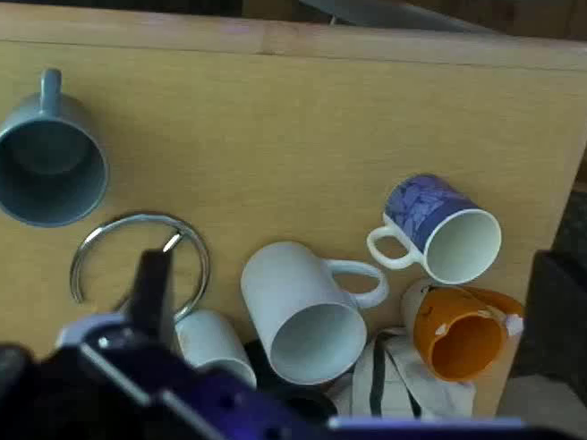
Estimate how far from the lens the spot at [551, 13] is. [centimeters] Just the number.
162.6

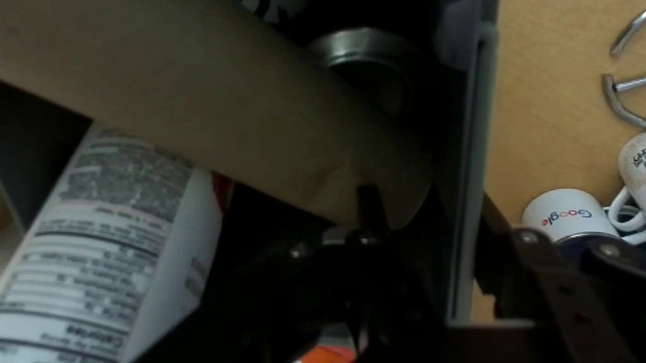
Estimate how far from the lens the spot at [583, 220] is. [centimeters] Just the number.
47.9

